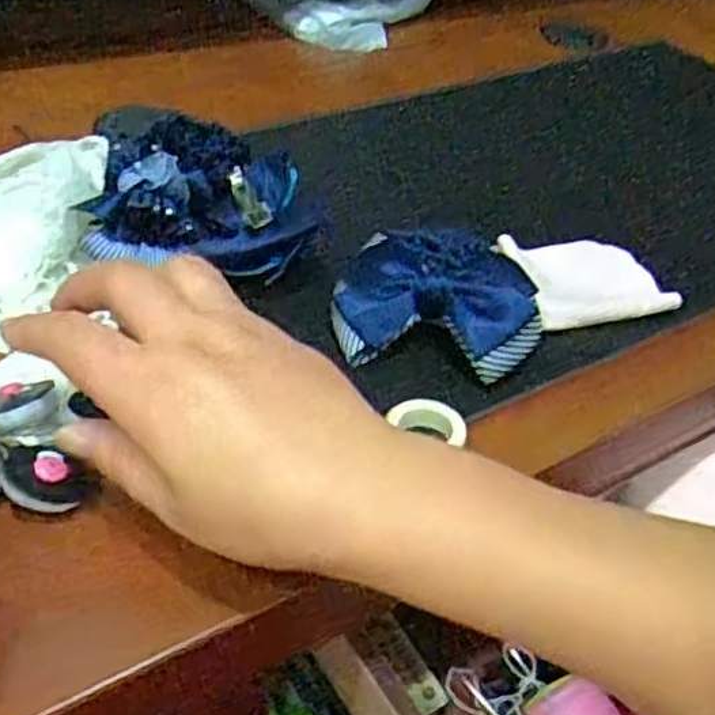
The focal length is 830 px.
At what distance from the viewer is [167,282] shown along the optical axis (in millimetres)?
312

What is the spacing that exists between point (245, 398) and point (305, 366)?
2.9 cm

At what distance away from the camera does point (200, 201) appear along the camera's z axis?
48.3cm

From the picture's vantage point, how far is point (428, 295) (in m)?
0.41

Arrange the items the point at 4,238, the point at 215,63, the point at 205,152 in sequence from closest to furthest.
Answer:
the point at 4,238, the point at 205,152, the point at 215,63

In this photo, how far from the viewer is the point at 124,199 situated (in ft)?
1.45

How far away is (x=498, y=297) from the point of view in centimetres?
40.7

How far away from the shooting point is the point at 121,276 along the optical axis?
1.015 feet

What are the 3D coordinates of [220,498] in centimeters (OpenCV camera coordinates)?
(-4.5, 4.6, 27.2)

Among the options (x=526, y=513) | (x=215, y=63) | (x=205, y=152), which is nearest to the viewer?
(x=526, y=513)

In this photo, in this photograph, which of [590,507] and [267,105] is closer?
[590,507]

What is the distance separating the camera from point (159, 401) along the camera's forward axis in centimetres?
27.7

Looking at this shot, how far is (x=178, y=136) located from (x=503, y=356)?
0.24 metres

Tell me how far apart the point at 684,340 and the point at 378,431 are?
0.30 meters

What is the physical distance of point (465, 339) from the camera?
1.326ft

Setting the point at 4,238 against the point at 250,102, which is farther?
the point at 250,102

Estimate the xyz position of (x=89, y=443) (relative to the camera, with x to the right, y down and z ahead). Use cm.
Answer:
(-10.0, 3.2, 31.0)

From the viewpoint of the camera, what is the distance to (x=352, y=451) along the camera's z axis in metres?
0.27

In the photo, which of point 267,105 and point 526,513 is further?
point 267,105

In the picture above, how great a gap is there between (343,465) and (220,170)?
275 mm

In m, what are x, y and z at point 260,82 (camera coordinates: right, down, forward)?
(-0.088, -0.249, 0.762)

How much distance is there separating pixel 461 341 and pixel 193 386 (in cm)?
16.5
